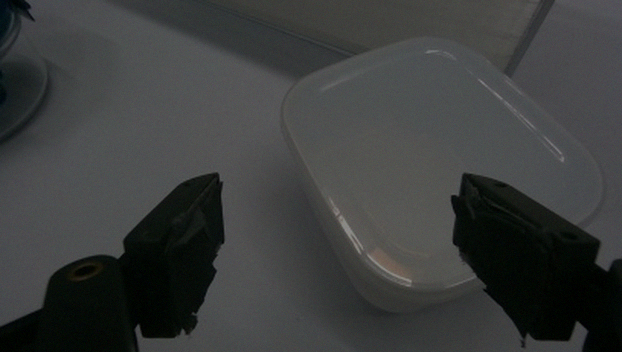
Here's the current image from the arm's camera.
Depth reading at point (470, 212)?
8.8 centimetres

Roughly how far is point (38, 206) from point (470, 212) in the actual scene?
26.1 centimetres

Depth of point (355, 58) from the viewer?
18.0 centimetres

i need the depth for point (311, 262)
18.9 centimetres

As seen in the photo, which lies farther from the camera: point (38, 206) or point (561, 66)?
point (561, 66)

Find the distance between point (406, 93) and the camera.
16.8 centimetres

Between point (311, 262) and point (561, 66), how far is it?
24.5 centimetres

